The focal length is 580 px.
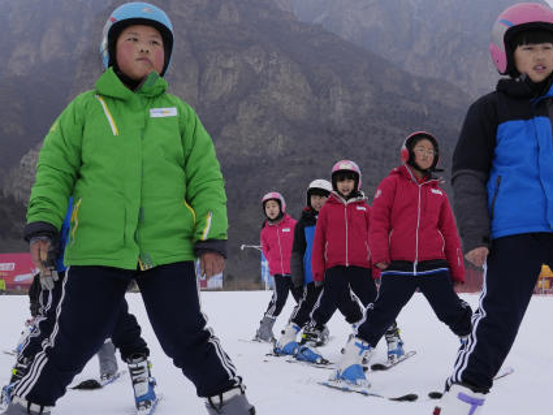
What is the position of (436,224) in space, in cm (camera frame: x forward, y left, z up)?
(486, -138, -14)

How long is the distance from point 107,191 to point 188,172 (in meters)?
0.39

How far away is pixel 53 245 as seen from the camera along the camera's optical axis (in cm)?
262

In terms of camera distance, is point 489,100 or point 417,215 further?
point 417,215

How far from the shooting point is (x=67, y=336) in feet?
8.33

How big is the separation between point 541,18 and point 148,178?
2.01m

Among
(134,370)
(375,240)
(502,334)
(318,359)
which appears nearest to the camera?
(502,334)

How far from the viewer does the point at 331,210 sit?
6.05 meters

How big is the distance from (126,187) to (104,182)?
0.10 metres

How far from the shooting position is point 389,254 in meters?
4.89

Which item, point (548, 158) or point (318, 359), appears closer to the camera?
point (548, 158)

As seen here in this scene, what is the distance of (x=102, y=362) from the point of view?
5265 millimetres

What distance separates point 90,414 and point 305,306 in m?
3.21

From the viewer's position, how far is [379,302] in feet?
15.8

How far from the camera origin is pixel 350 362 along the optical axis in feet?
15.8

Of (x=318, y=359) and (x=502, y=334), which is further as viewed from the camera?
(x=318, y=359)

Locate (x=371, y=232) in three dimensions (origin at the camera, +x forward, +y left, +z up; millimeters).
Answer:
(5015, -840, -216)

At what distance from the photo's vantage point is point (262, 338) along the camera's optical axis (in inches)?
313

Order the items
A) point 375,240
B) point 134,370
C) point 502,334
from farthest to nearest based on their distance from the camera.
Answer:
point 375,240 → point 134,370 → point 502,334

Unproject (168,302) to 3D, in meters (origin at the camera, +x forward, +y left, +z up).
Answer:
(2.59, 0.46, -0.41)

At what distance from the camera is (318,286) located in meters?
6.74

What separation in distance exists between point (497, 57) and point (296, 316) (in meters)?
4.61

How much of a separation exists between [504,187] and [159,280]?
1614mm
